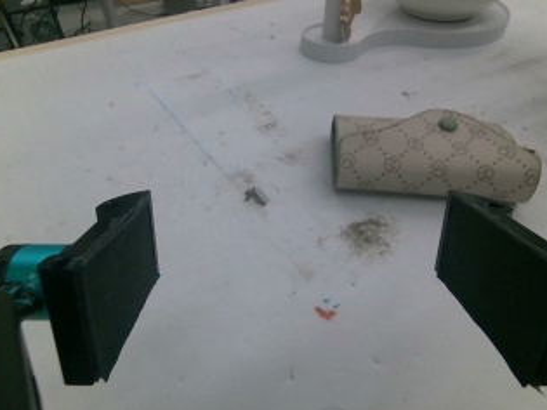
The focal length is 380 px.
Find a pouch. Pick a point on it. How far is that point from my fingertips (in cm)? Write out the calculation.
Where the fingertips would meet: pixel (296, 233), depth ~ 11.4 cm
Pouch: pixel (433, 157), depth ~ 20.2 cm
Ahead = object depth - fingertip depth = 20.2 - 11.4 = 8.8 cm
Right of the fingertips ~ 8.1 cm
Down from the fingertips ~ -3.5 cm
Distance = sqrt(ahead**2 + right**2 + down**2) = sqrt(8.8**2 + 8.1**2 + (-3.5)**2) = 12.5 cm
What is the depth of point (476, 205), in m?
0.091
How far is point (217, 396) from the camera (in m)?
0.142
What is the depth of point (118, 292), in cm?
8.0
